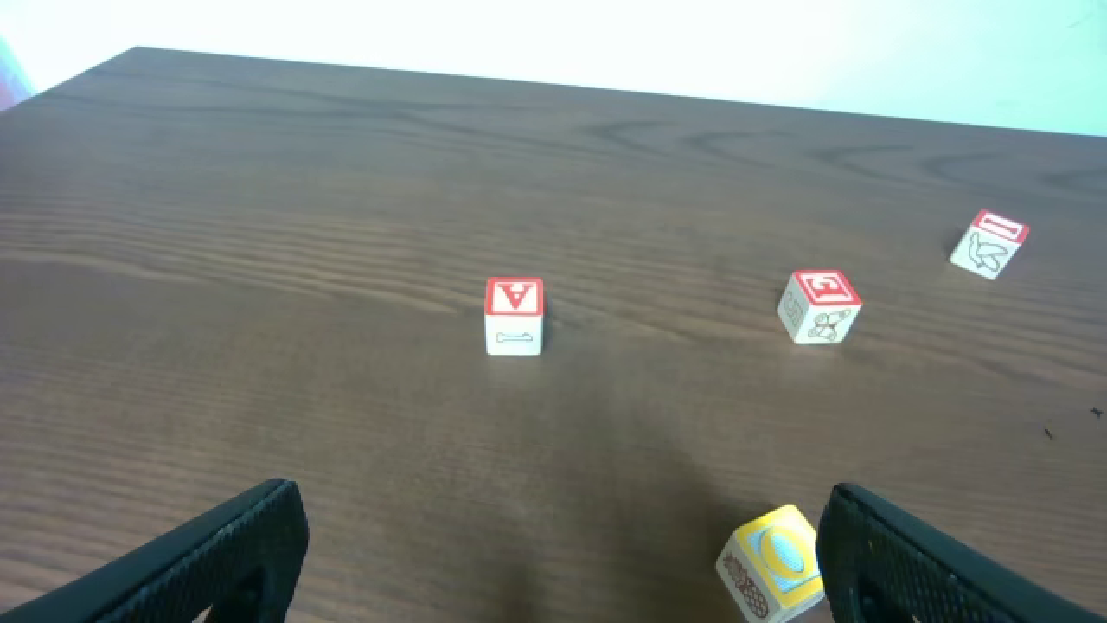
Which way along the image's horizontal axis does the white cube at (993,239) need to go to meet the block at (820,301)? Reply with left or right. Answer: Left.
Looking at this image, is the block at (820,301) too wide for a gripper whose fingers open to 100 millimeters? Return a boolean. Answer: False
